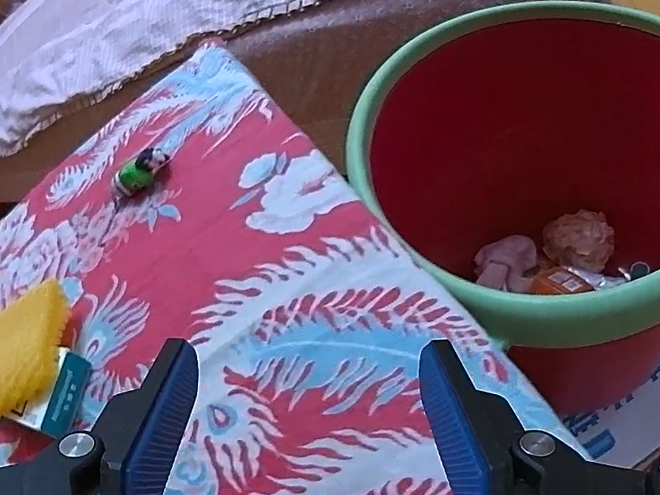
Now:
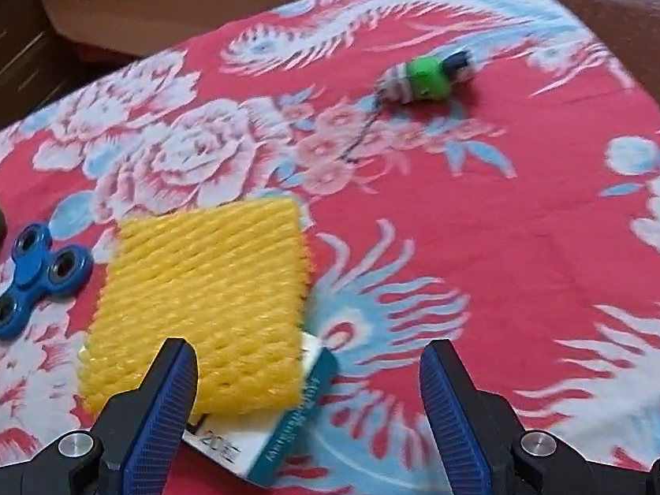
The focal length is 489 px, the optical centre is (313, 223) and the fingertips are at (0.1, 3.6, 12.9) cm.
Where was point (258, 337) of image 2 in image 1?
[28, 354]
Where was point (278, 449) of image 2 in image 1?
[59, 414]
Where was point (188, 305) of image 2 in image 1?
[6, 352]
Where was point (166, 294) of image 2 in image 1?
out of view
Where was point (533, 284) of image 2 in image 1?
[181, 282]
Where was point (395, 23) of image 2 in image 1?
[138, 135]
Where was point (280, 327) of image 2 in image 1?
[37, 349]
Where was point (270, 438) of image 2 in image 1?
[48, 408]
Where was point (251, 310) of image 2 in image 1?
[27, 343]
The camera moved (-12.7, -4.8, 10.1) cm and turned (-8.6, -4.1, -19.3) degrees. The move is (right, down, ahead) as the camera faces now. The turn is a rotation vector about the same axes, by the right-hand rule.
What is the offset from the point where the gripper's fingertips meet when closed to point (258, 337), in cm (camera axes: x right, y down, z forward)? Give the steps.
Same point in image 1: (28, 354)
Lens distortion: too large to triangulate
Estimated depth ≈ 13.3 cm
Right of the camera = (x − centre x) × depth ÷ focal length = (258 − 313) × 13.3 ÷ 489 = -1.5 cm
Down from the camera = (y − centre y) × depth ÷ focal length = (337 − 223) × 13.3 ÷ 489 = 3.1 cm
From the fingertips = (right, down, depth) − fingertips = (-1.5, 3.1, 13.3) − (0.1, 3.6, 12.9) = (-1.6, -0.5, 0.4) cm
Between the fingers? yes
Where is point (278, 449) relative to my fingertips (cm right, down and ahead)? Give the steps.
Same point in image 1: (59, 414)
Lens distortion: too large to triangulate
Estimated depth ≈ 13.6 cm
Right of the camera ≈ -1.0 cm
Down from the camera ≈ 6.8 cm
From the fingertips = (right, down, depth) − fingertips = (-1.0, 6.8, 13.6) − (0.1, 3.6, 12.9) = (-1.1, 3.2, 0.7) cm
Between the fingers? no
